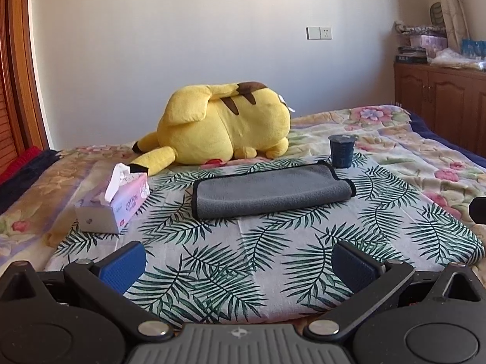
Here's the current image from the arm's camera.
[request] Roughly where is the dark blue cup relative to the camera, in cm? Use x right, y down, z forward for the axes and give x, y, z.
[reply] [22.0, -5.9, 60.3]
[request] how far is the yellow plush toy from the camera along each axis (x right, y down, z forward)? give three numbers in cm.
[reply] [-5.0, -12.0, 75.1]
